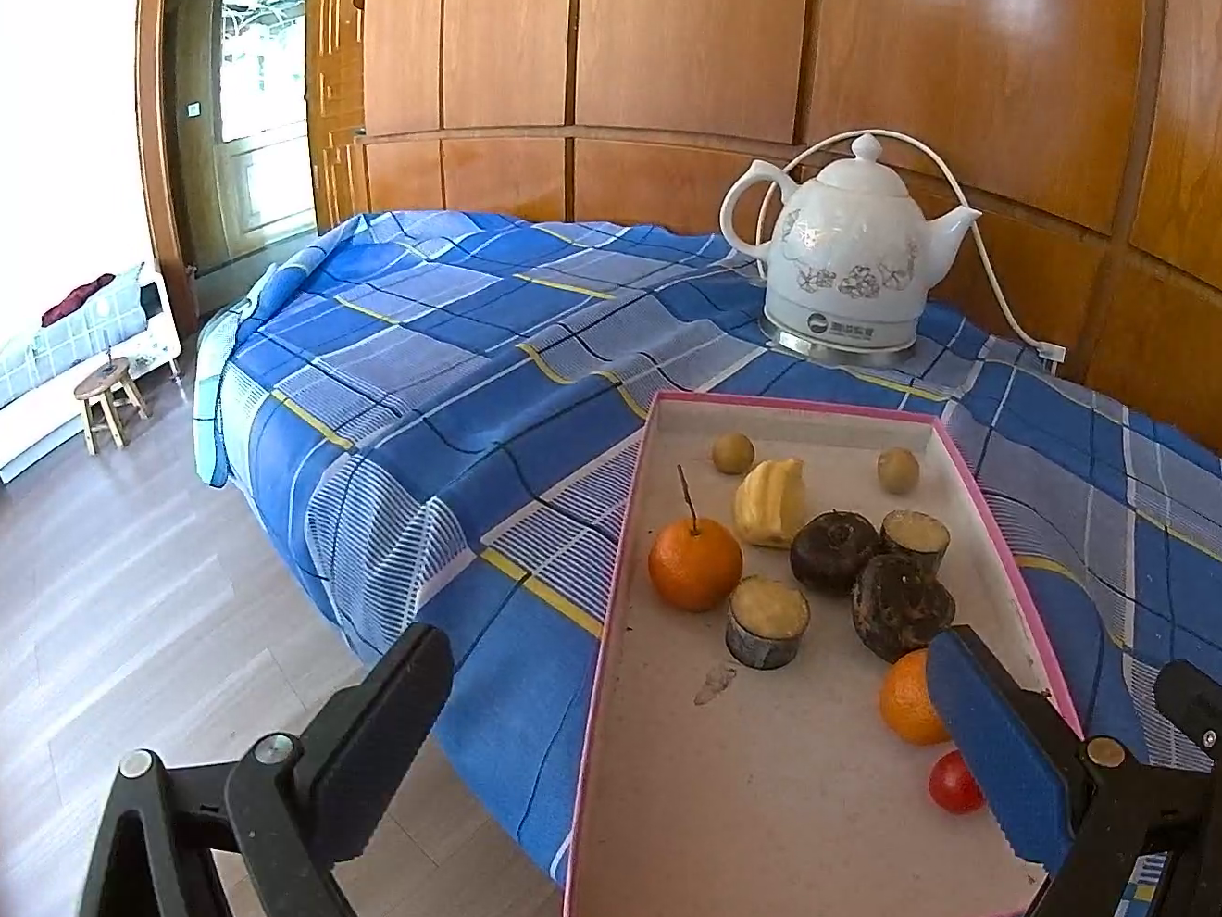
Should a gripper that must stay clear of the yellow fruit at column 769, row 500 avoid moving left from the small red tomato at column 954, row 783, as seen by the camera?
Options: no | yes
yes
Would the white electric kettle survive a crop that discards the right half of the image?
Options: no | yes
no
Suppose the lens is sharp at the distance of the yellow fruit at column 769, row 500. Is the white electric kettle blurry from being in front of the focus or behind the focus?
Options: in front of the focus | behind the focus
behind the focus
A robot ignoring depth compares the image sizes of the yellow fruit at column 769, row 500 and the white electric kettle. Would it overestimate or underestimate the true size of the yellow fruit at column 769, row 500 relative to the white electric kettle?
Options: underestimate | overestimate
overestimate
